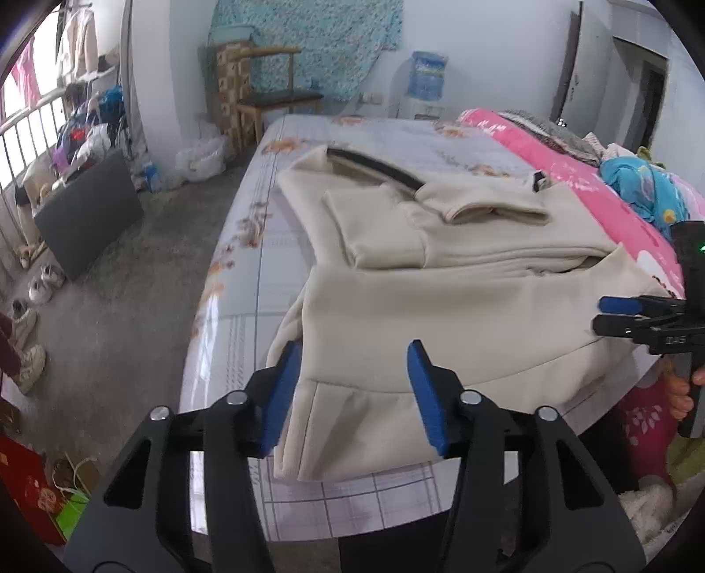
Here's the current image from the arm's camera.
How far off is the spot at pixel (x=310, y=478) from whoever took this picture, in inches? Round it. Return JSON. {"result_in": 5}
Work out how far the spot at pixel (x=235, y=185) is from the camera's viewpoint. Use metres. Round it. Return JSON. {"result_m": 1.28}
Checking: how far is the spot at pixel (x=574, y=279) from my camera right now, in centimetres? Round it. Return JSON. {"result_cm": 23}
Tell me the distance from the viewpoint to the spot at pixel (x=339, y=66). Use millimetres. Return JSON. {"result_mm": 1489}
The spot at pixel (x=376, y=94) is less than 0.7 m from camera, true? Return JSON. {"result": false}
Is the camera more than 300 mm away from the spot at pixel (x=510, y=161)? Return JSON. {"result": true}
